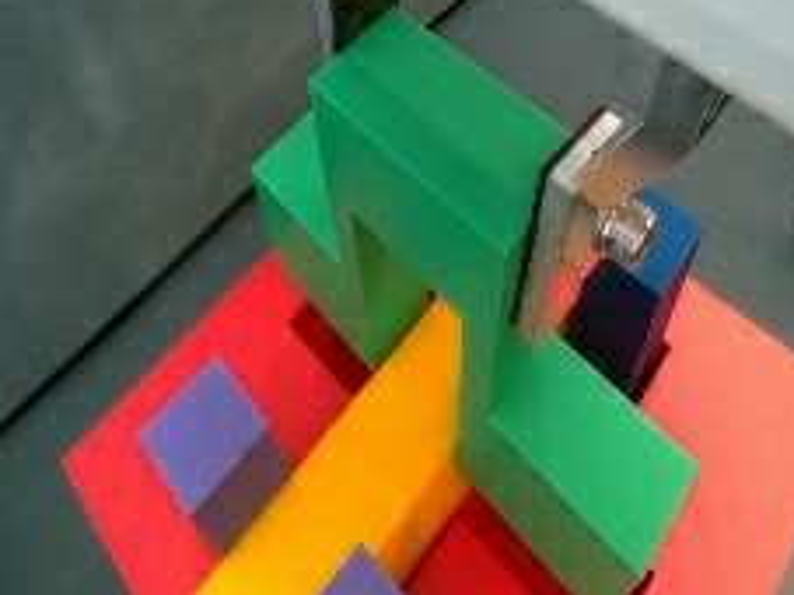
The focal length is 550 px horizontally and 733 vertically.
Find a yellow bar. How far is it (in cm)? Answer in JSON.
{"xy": [386, 477], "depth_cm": 18.4}
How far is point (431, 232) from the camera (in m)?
0.133
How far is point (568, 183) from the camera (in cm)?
10.7
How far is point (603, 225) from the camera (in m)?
0.110
